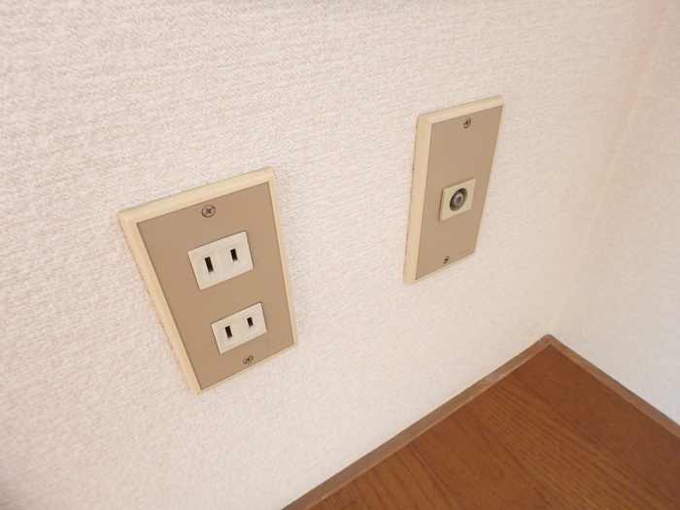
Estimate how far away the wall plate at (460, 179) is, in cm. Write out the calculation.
Opposite edges: (503, 98), (406, 283)
Physical span ≈ 14.0 cm
Span in the image = sqrt((503 - 406)^2 + (283 - 98)^2) = 209 px
Focal length ≈ 410 px
Distance = focal length * physical span / span in the image = 410 * 14.0 / 209 = 27.5 cm
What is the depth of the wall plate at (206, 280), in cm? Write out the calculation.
Opposite edges: (188, 190), (243, 371)
Physical span ≈ 9.9 cm
Span in the image = sqrt((243 - 188)^2 + (371 - 190)^2) = 189 px
Distance = focal length * physical span / span in the image = 410 * 9.9 / 189 = 21.5 cm
